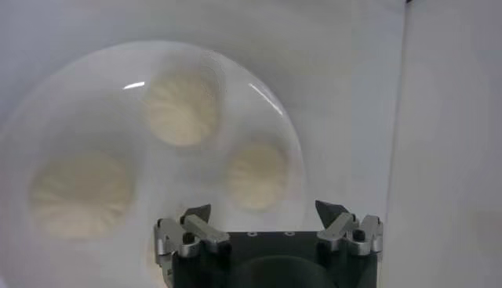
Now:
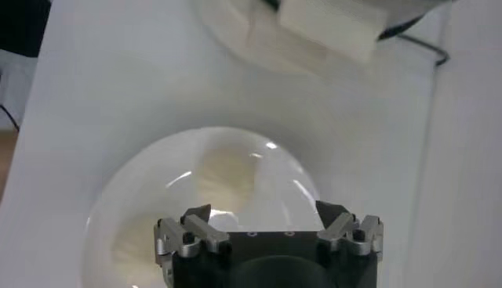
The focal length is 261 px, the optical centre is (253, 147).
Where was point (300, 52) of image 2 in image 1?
out of view
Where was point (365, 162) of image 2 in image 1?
[341, 102]
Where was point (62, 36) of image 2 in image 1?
out of view
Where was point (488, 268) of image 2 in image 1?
[467, 197]
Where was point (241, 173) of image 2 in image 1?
[204, 105]
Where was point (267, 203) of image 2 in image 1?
[236, 142]
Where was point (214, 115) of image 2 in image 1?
[168, 36]
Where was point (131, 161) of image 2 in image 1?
[57, 79]
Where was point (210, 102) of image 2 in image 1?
[163, 21]
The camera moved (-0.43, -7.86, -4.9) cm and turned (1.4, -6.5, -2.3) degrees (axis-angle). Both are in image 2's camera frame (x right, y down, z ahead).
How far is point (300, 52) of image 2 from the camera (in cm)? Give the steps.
Same point in image 1: out of view, so can't triangulate
Estimated depth ≈ 25.3 cm
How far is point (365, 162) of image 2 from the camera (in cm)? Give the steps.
Same point in image 1: (341, 102)
Lens distortion: small
Without the rotation = (341, 102) rotated by (-1.4, 6.5, 2.3) degrees = (377, 111)
Parallax in y = 111 - 162 = -51 px
Pixels from centre = 111 - 147 = -36 px
Depth = (focal length × move down - pixels from centre × move ahead) / parallax = (261 × (-7.86) - (-36) × (-4.9)) / (-51) = (-2051.46 - 176.4) / (-51) = -2227.86 / (-51) = 43.7 cm
